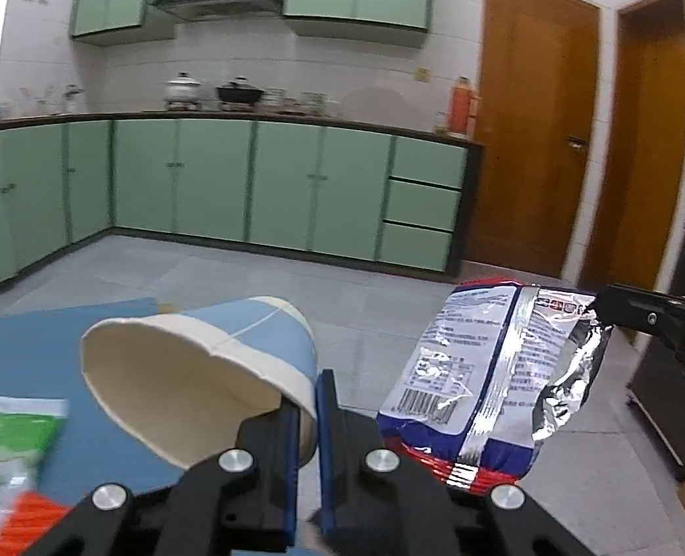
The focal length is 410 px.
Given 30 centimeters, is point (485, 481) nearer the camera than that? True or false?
true
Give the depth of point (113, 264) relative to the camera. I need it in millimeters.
1900 millimeters
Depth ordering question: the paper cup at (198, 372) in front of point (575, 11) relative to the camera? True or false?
true
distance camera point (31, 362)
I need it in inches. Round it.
13 inches
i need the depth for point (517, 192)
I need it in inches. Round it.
101 inches
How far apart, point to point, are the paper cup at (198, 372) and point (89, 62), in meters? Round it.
3.24 meters
